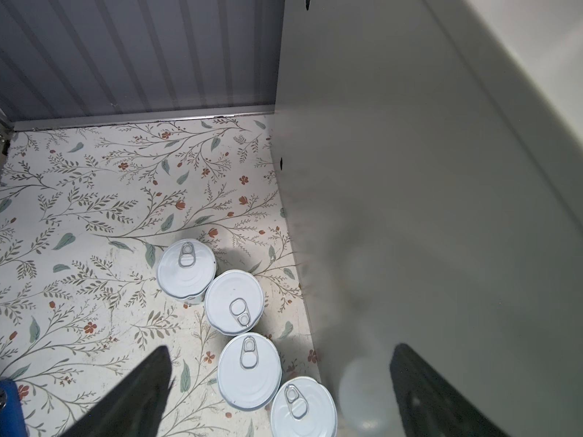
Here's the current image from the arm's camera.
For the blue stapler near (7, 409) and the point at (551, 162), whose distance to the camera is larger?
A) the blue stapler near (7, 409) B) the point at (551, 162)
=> A
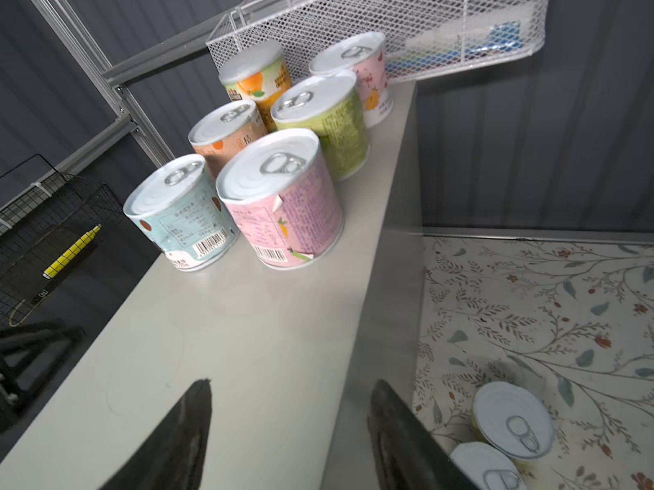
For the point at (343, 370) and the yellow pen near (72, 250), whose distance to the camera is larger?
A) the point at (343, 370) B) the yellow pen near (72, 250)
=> B
